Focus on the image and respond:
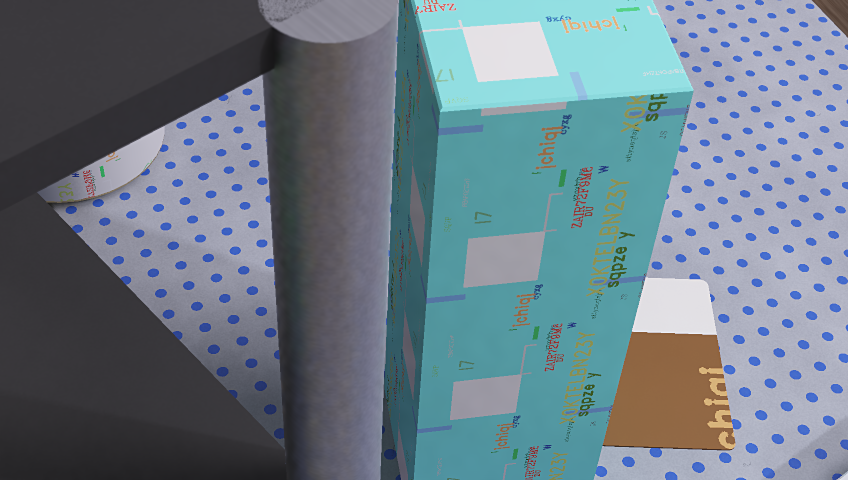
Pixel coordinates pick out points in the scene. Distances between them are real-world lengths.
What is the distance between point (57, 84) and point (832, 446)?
40.3cm

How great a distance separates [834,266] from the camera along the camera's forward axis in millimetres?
581

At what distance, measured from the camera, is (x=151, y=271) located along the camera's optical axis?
562 mm

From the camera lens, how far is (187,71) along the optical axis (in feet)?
0.63

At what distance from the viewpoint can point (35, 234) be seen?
36.6 cm

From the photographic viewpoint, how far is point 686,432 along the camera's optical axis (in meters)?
0.52

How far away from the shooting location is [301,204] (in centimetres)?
22.5

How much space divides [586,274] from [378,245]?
0.16 meters

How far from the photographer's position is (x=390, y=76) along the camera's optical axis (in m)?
0.21

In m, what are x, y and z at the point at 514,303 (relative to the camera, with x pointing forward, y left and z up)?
(0.396, -0.027, -0.019)

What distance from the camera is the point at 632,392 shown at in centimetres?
53.0

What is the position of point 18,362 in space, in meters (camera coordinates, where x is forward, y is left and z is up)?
(0.337, 0.102, -0.031)

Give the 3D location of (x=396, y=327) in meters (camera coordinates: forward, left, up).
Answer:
(0.467, 0.010, -0.031)

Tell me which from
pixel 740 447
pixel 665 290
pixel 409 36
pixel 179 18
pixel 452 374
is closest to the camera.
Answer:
pixel 179 18

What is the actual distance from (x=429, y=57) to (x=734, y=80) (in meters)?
0.35

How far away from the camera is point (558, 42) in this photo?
35.2 cm

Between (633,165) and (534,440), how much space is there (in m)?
0.13

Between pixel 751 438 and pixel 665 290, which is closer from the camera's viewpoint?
pixel 751 438

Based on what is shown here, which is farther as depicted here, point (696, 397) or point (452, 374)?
point (696, 397)

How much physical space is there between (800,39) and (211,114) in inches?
11.92

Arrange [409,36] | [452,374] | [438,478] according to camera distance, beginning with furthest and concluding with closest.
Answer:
1. [438,478]
2. [452,374]
3. [409,36]

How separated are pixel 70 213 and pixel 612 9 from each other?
0.30 metres

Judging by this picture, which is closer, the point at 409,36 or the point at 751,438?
the point at 409,36
